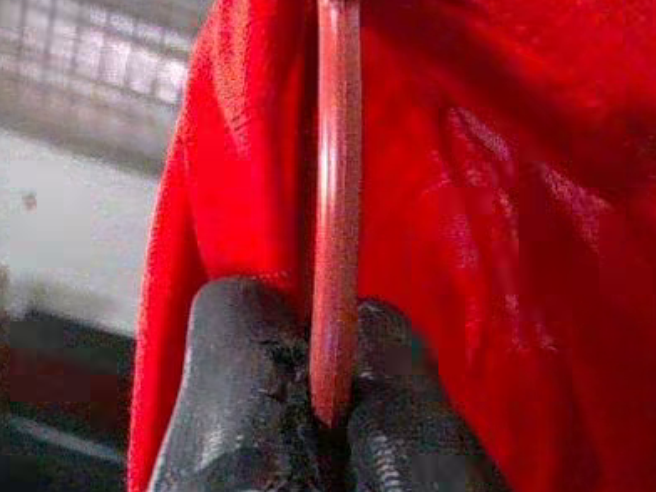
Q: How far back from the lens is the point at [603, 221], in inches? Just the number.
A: 5.4
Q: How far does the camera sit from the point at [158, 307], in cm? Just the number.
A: 10.9
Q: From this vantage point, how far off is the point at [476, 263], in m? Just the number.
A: 0.141
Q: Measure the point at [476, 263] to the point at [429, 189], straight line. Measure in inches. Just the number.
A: 0.7
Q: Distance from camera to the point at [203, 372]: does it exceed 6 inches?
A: no
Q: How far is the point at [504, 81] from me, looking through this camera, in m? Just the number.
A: 0.120
